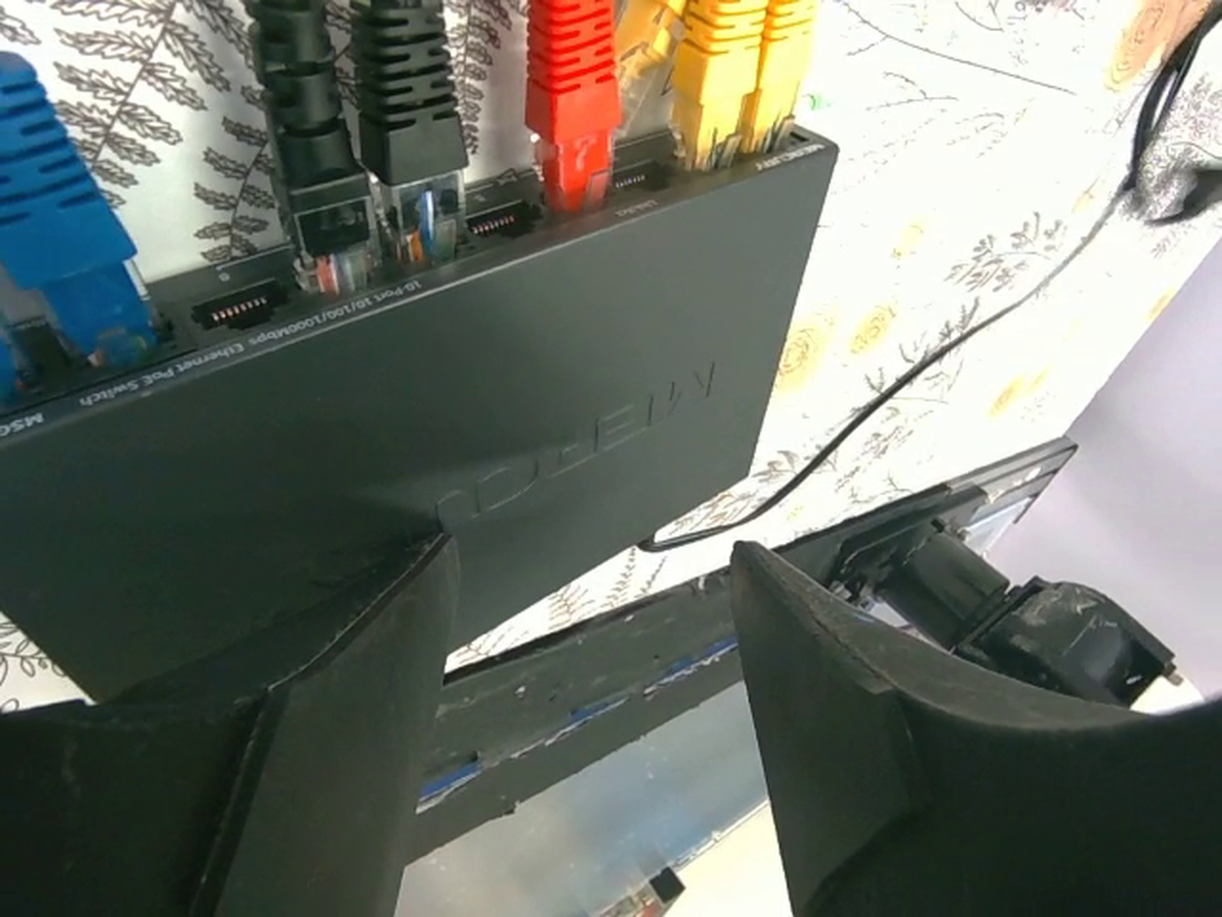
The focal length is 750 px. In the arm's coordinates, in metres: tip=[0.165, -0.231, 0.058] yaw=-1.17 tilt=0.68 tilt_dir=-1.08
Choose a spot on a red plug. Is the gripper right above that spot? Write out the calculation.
Red plug: pixel (569, 39)
Spot straight below the gripper: (536, 502)
Gap right in the picture ≈ 0.017 m
Gap up in the picture ≈ 0.085 m
Picture right, in the arm's axes = (cos(yaw), sin(yaw)) = (cos(-1.17), sin(-1.17)) = (0.390, -0.921)
Picture up, in the arm's axes = (-sin(yaw), cos(yaw)) = (0.921, 0.390)
Move = gap right · picture right + gap up · picture up = 0.017 · (0.390, -0.921) + 0.085 · (0.921, 0.390) = (0.085, 0.017) m
New position = tip + move = (0.165, -0.231) + (0.085, 0.017) = (0.250, -0.214) m
Length of the move = √(0.085² + 0.017²) = 0.087 m
Lined up (within 0.02 m)? 0.087 ≥ 0.02, so no
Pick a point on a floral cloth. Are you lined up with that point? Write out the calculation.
Floral cloth: pixel (978, 115)
Spot straight below the gripper: (536, 502)
Gap right in the picture ≈ 0.180 m
Gap up in the picture ≈ 0.029 m
Picture right, in the arm's axes = (cos(yaw), sin(yaw)) = (cos(-1.17), sin(-1.17)) = (0.390, -0.921)
Picture up, in the arm's axes = (-sin(yaw), cos(yaw)) = (0.921, 0.390)
Move = gap right · picture right + gap up · picture up = 0.180 · (0.390, -0.921) + 0.029 · (0.921, 0.390) = (0.097, -0.154) m
New position = tip + move = (0.165, -0.231) + (0.097, -0.154) = (0.262, -0.385) m
Length of the move = √(0.097² + (-0.154)²) = 0.182 m
Lined up (within 0.02 m)? 0.182 ≥ 0.02, so no
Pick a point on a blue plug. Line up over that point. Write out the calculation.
Blue plug: pixel (65, 247)
Spot straight below the gripper: (536, 502)
Gap right in the picture ≈ -0.055 m
Gap up in the picture ≈ 0.076 m
Picture right, in the arm's axes = (cos(yaw), sin(yaw)) = (cos(-1.17), sin(-1.17)) = (0.390, -0.921)
Picture up, in the arm's axes = (-sin(yaw), cos(yaw)) = (0.921, 0.390)
Move = gap right · picture right + gap up · picture up = -0.055 · (0.390, -0.921) + 0.076 · (0.921, 0.390) = (0.049, 0.080) m
New position = tip + move = (0.165, -0.231) + (0.049, 0.080) = (0.214, -0.151) m
Length of the move = √(0.049² + 0.080²) = 0.094 m
Lined up before moving (within 0.02 m)? 0.094 ≥ 0.02, so no
